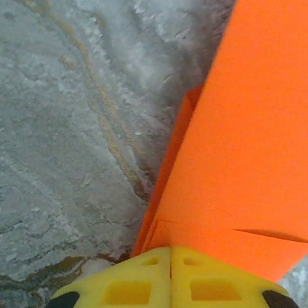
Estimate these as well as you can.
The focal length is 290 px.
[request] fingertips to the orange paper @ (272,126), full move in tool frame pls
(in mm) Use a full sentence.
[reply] Along the gripper's own axes, the orange paper @ (272,126) is offset from the fingertips by 41 millimetres to the right, 33 millimetres up and 39 millimetres forward.
